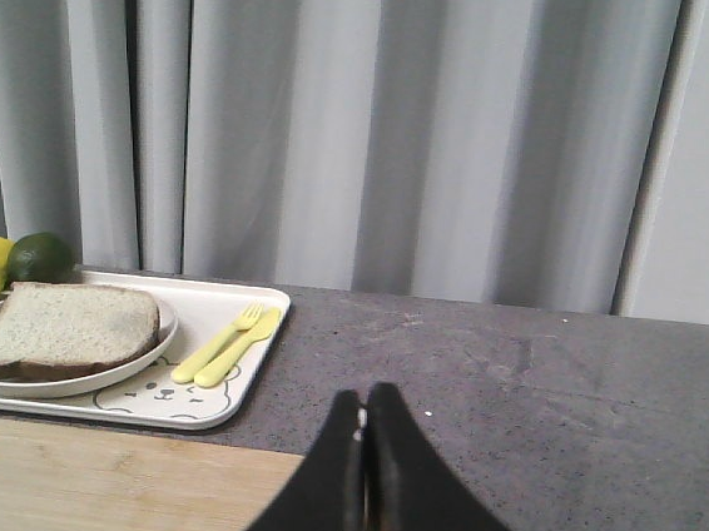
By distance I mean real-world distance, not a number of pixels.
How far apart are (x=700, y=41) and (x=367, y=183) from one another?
0.38 meters

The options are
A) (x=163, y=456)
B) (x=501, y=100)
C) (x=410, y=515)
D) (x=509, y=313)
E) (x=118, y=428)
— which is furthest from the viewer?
(x=509, y=313)

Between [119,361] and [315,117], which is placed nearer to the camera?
[119,361]

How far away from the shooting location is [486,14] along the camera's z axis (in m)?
0.68

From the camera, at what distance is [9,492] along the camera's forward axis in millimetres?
403

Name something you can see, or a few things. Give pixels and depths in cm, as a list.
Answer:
- bear-printed tray (233, 386): 55.3 cm

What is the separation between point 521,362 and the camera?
63.4 cm

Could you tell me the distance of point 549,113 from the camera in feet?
2.33

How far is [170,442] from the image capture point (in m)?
0.46

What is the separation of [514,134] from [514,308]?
0.21 m

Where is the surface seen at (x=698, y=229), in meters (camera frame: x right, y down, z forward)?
(0.388, -0.040, 0.698)

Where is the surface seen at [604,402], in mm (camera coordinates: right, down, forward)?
(230, 126, 570)

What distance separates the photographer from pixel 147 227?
2.560 feet

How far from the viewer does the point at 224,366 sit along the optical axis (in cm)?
57.7

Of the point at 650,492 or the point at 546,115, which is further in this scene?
the point at 546,115

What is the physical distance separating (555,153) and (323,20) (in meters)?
0.31

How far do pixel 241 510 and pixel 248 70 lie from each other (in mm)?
505

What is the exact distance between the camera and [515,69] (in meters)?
0.68
